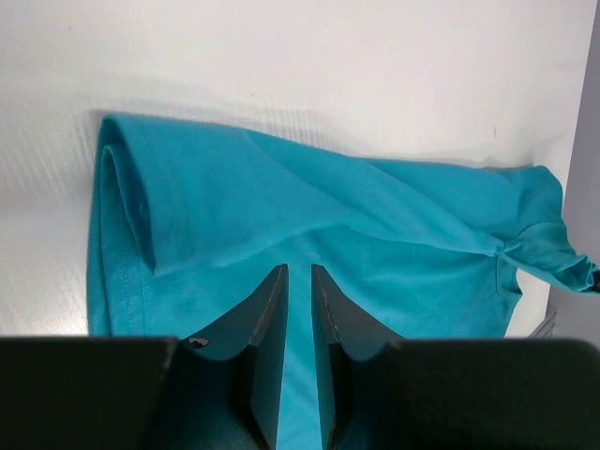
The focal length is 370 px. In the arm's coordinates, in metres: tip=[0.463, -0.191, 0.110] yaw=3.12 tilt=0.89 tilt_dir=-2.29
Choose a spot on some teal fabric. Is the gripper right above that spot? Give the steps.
Teal fabric: pixel (202, 205)
Spot straight below the gripper: (223, 239)
Error right in the picture ≈ -0.009 m
Error up in the picture ≈ 0.019 m
Picture right, in the arm's axes = (cos(yaw), sin(yaw)) = (cos(3.12), sin(3.12)) = (-1.000, 0.022)
Picture up, in the arm's axes = (-sin(yaw), cos(yaw)) = (-0.022, -1.000)
Move = error right * picture right + error up * picture up = -0.009 * (-1.000, 0.022) + 0.019 * (-0.022, -1.000) = (0.009, -0.019) m
New position = tip + move = (0.463, -0.191) + (0.009, -0.019) = (0.472, -0.210) m
Distance to move = sqrt(0.009^2 + (-0.019)^2) = 0.021 m
Lined up (within 0.02 m)? 0.021 >= 0.02, so no
